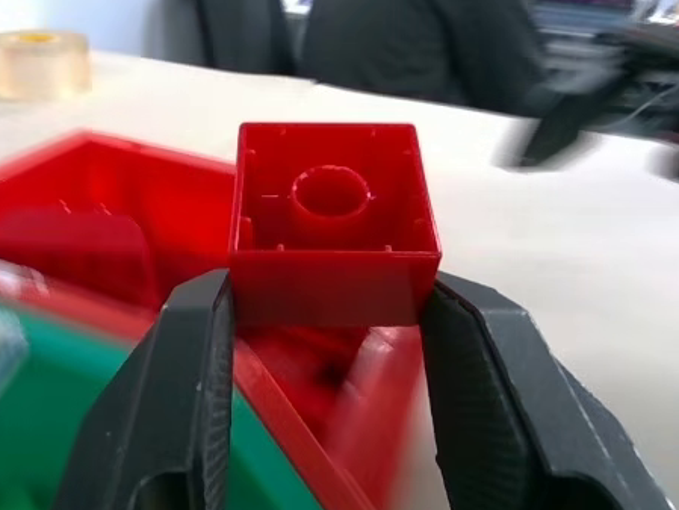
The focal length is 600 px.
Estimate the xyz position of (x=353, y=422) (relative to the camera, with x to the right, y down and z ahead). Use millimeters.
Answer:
(3, 46, 165)

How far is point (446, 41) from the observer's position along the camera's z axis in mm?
914

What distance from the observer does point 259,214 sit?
4.04 inches

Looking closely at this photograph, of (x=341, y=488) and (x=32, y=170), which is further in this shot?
(x=32, y=170)

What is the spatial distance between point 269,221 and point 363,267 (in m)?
0.021

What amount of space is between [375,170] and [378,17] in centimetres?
88.1

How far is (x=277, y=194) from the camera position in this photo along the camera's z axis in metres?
0.103

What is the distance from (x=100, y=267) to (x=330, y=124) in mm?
151

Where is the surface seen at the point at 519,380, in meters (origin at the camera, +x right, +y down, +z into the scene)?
(0.019, 0.013, 0.066)

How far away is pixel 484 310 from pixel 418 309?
0.020 metres

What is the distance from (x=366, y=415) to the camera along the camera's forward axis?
17.1 cm

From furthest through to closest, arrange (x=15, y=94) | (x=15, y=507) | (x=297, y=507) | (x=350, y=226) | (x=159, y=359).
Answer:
(x=15, y=94) > (x=15, y=507) > (x=297, y=507) > (x=350, y=226) > (x=159, y=359)

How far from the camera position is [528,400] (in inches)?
2.50

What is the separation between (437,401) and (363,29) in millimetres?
922

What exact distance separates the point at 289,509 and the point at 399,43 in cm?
87.3

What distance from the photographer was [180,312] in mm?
75

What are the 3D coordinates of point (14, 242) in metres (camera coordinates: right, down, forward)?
(-0.122, -0.005, 0.213)

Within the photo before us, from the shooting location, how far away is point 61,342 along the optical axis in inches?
5.74

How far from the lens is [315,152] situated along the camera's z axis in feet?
0.336

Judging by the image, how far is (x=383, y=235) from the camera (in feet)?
0.338

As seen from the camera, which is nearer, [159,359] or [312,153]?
[159,359]

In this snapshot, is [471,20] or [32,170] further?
[471,20]

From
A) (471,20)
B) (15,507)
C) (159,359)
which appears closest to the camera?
(159,359)
